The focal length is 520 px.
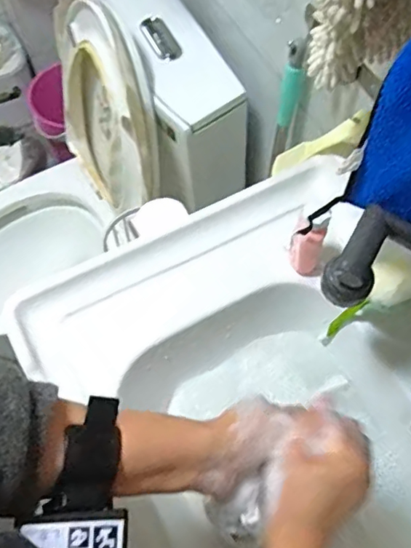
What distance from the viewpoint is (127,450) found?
1.157 ft

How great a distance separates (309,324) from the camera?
0.66 meters

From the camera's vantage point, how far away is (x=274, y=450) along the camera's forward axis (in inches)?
15.25

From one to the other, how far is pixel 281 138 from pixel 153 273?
1.015 feet

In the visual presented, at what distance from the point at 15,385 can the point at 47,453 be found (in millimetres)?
48

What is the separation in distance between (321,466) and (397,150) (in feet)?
0.81

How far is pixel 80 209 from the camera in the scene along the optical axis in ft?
4.27

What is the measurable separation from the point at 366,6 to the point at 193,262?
1.113 ft

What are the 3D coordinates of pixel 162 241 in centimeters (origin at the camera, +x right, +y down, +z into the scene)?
(-5.1, -3.8, 64.1)

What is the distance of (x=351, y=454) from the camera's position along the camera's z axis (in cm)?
37.5

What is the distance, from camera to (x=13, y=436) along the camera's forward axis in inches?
12.32

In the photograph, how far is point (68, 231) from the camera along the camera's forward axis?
130.8 cm

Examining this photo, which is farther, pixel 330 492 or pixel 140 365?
pixel 140 365

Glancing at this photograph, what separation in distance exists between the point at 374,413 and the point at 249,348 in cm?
17.4

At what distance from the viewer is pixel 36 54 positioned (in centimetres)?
164.7

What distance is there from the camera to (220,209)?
0.66 meters

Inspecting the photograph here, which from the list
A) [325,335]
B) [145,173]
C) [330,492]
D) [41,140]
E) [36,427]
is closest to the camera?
[36,427]

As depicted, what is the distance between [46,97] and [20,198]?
570mm

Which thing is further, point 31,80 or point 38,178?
point 31,80

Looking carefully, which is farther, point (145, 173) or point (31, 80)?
point (31, 80)

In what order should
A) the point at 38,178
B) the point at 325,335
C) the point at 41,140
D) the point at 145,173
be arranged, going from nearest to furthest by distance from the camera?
the point at 325,335 < the point at 145,173 < the point at 38,178 < the point at 41,140

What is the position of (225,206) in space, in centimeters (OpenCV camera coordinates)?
(2.6, -8.4, 65.8)

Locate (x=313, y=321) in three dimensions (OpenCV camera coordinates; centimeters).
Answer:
(13.9, 6.1, 65.9)
